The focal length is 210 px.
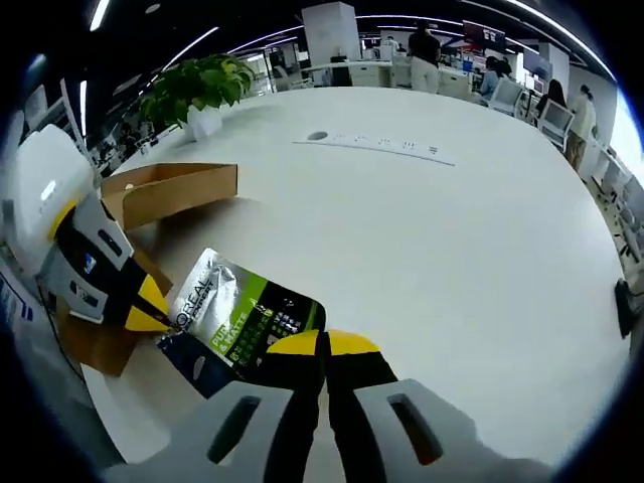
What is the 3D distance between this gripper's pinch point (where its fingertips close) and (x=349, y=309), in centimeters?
2.9

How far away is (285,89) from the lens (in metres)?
4.102

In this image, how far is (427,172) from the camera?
0.832ft

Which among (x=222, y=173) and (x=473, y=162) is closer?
(x=222, y=173)

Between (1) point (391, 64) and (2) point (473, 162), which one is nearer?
(2) point (473, 162)

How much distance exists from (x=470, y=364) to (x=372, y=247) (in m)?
0.134

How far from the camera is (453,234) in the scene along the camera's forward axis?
0.183 m

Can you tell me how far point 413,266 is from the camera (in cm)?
17.0

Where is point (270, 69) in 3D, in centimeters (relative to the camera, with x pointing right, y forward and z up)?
(-142.6, 425.0, 453.1)

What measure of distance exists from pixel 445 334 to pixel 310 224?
16.3 cm

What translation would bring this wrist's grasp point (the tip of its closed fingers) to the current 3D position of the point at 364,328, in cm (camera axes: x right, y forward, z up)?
(1.9, 1.5, -1.1)

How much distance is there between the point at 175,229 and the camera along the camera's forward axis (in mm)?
258

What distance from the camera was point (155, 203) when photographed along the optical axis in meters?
0.149

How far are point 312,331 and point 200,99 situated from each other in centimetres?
63.7

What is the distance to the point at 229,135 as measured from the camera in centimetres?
49.8

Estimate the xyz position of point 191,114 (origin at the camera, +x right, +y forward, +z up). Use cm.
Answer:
(-40.1, 47.4, 37.9)

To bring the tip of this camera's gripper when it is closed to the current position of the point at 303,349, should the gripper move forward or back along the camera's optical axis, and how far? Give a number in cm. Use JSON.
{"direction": "back", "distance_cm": 4.4}

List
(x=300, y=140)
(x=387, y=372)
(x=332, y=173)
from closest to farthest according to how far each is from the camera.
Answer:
1. (x=387, y=372)
2. (x=332, y=173)
3. (x=300, y=140)

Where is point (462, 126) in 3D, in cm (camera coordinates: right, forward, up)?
(32.4, 36.4, 26.1)

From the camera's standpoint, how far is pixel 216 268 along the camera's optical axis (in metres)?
0.194

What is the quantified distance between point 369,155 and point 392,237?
0.534 feet

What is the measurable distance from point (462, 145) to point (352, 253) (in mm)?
314

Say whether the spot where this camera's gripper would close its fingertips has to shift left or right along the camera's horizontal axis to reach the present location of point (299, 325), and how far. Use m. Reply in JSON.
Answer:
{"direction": "left", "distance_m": 0.029}

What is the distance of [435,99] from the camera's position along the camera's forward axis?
1.740 feet

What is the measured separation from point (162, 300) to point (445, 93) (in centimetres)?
289.4

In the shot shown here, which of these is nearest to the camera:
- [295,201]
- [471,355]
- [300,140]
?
[471,355]
